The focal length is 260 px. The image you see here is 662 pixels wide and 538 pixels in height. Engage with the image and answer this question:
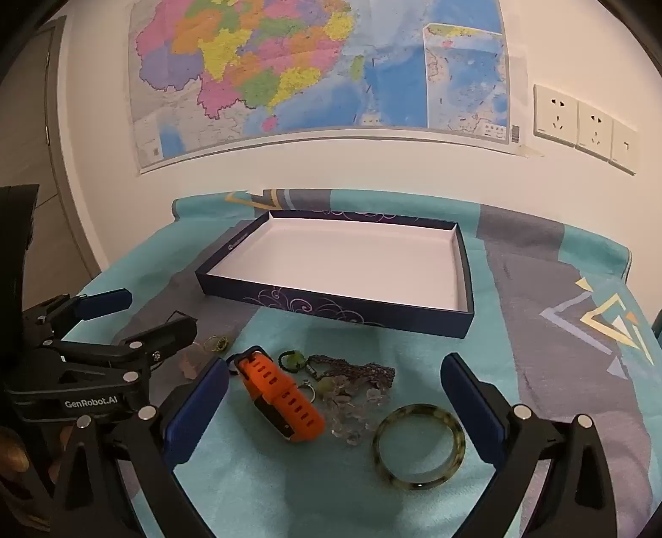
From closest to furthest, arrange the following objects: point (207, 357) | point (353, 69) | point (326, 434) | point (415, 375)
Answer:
1. point (326, 434)
2. point (415, 375)
3. point (207, 357)
4. point (353, 69)

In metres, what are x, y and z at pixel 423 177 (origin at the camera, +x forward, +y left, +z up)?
(0.389, -0.150, 0.151)

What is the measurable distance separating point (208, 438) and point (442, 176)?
45.2 centimetres

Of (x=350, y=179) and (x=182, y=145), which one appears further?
(x=182, y=145)

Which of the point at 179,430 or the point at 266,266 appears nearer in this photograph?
the point at 179,430

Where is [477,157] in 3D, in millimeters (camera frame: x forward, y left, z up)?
(336, -230, 181)

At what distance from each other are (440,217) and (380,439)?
1.139 feet

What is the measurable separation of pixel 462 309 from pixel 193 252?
404 mm

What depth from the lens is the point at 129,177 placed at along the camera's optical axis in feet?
2.041

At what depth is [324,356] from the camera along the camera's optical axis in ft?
0.696

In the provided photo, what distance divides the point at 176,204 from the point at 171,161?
4.59 inches

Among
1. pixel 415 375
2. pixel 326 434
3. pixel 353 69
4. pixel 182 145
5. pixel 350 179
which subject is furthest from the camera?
pixel 182 145

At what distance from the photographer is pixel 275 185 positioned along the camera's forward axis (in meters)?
0.487

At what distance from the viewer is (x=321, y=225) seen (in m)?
0.400

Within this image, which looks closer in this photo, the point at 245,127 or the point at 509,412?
the point at 509,412

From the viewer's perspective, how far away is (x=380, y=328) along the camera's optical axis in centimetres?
23.4

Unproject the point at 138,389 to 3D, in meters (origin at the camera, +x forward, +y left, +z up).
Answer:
(0.082, 0.086, -0.051)

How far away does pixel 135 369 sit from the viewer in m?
0.089

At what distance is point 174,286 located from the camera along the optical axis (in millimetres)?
320

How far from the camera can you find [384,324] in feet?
0.757

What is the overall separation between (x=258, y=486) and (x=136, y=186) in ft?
2.868

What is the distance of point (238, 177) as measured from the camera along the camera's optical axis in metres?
0.504

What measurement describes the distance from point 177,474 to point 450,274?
34.0 cm
